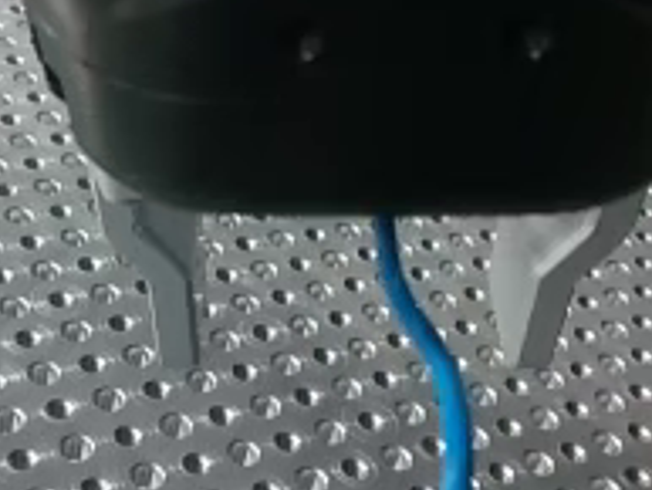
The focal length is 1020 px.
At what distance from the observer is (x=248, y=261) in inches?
13.64

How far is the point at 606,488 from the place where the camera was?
12.11 inches

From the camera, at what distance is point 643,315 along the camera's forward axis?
38.0cm

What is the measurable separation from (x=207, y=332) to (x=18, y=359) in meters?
0.06

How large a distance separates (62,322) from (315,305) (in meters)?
0.08

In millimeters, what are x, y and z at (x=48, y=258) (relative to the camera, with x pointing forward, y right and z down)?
(322, -88, 4)

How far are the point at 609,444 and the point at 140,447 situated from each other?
0.487ft

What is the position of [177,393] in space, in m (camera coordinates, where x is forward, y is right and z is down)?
(0.290, -0.042, 0.042)

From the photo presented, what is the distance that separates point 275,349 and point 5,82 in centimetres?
16.6

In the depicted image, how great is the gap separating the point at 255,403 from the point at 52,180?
117 millimetres

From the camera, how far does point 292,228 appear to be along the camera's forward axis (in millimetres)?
367

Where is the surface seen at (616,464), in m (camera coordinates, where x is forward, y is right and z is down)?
(0.313, 0.088, 0.066)

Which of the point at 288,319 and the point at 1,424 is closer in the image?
the point at 1,424

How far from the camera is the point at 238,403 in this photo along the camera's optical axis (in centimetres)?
29.3

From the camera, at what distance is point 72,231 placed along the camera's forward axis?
336 millimetres

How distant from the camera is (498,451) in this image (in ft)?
1.00

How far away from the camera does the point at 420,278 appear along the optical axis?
367mm

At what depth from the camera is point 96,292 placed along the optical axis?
12.48 inches
